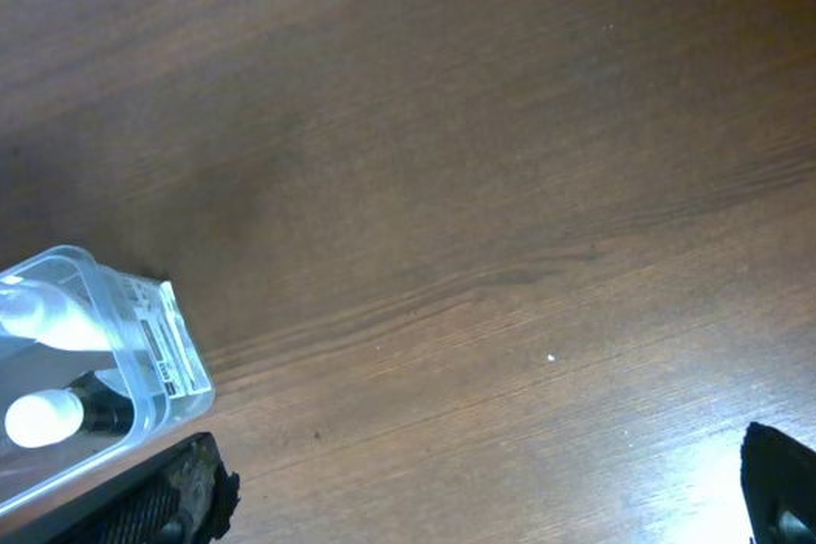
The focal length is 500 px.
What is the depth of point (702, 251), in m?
0.388
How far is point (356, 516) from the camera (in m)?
0.379
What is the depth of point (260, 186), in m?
0.411
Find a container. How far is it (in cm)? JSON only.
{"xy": [147, 363], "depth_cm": 32.5}
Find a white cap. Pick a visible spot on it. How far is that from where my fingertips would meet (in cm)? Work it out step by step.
Where the fingertips would meet: at (460, 461), depth: about 9.5 cm
White cap: at (44, 417), depth: about 28.1 cm
Forward = object depth - fingertip depth = 28.1 - 9.5 = 18.6 cm
Right of the fingertips: about -23.6 cm
Down from the fingertips: about 4.5 cm
Straight-line distance = sqrt(forward^2 + right^2 + down^2) = sqrt(18.6^2 + (-23.6)^2 + 4.5^2) = 30.4 cm
